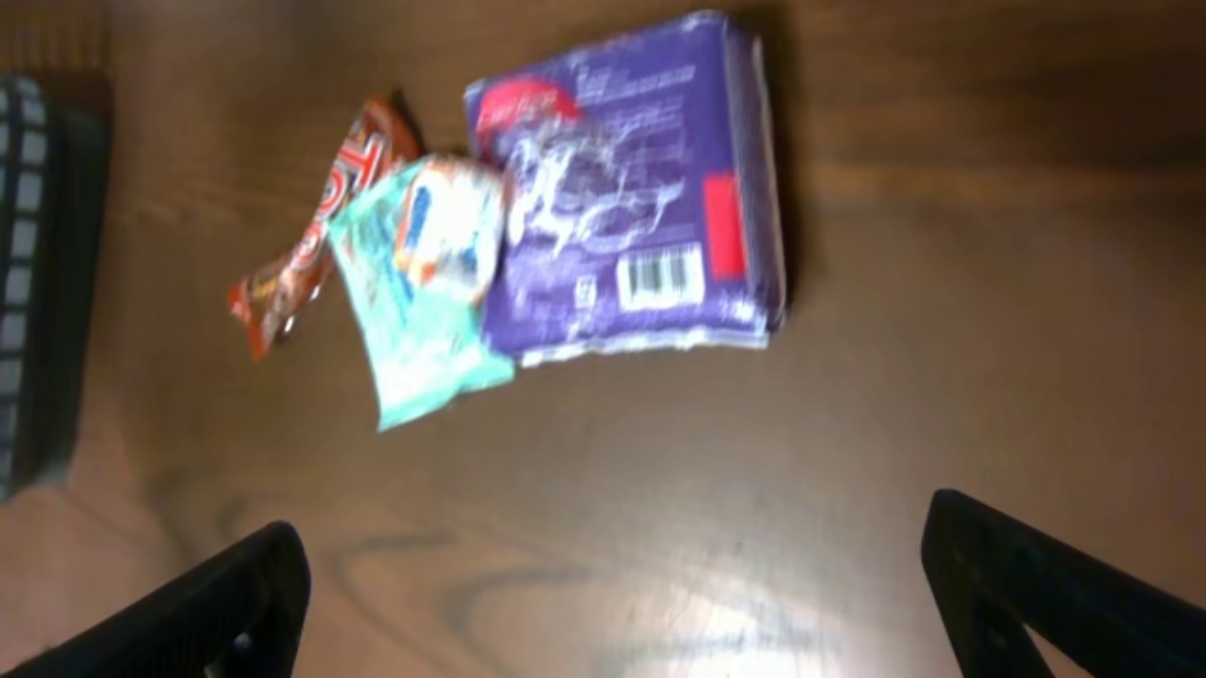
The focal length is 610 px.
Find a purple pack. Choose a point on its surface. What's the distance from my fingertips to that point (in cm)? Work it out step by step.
Where the fingertips would meet: at (596, 561), depth ≈ 9.5 cm
Purple pack: at (626, 125), depth ≈ 23.8 cm
Forward = object depth - fingertip depth = 23.8 - 9.5 = 14.3 cm
Right of the fingertips ≈ 1.1 cm
Down from the fingertips ≈ -11.7 cm
Straight-line distance = sqrt(forward^2 + right^2 + down^2) = sqrt(14.3^2 + 1.1^2 + (-11.7)^2) = 18.5 cm
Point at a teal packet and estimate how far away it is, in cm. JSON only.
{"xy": [417, 232], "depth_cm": 24.8}
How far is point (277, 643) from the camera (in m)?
0.09
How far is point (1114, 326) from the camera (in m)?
0.21
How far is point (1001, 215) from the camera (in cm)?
23.0
